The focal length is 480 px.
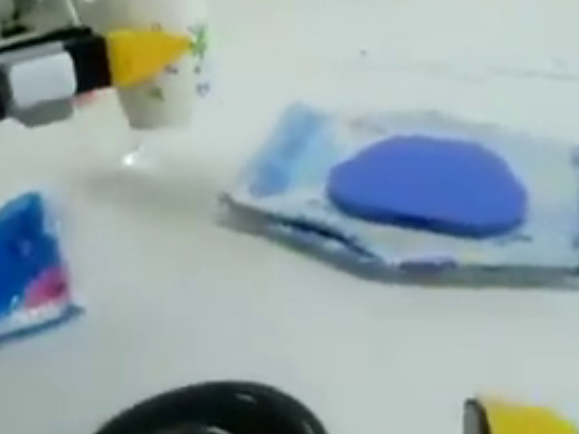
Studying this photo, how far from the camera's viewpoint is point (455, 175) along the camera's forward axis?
24.9cm

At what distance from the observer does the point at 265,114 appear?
38.6 cm

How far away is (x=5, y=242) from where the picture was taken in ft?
0.778

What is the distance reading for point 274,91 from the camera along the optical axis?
0.420 metres

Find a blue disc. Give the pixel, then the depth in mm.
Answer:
(428, 191), 245 mm

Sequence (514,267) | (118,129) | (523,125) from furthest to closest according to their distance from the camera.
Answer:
(118,129) > (523,125) > (514,267)

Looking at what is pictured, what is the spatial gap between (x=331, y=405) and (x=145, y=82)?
0.643 ft

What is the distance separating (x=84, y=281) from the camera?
0.829ft

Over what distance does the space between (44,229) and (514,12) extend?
1.824 ft

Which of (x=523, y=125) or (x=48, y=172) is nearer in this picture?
(x=523, y=125)

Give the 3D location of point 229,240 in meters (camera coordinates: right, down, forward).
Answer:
(-0.032, 0.013, 0.261)

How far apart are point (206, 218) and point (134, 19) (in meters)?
0.122

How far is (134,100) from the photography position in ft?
0.870

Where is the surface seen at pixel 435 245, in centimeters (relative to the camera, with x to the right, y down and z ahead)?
(7.0, 1.4, 22.3)

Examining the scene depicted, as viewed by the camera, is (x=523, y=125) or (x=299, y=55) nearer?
(x=523, y=125)

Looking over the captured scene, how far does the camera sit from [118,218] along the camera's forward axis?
0.300m

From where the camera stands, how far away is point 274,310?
0.214 m

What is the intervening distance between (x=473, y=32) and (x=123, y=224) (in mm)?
403
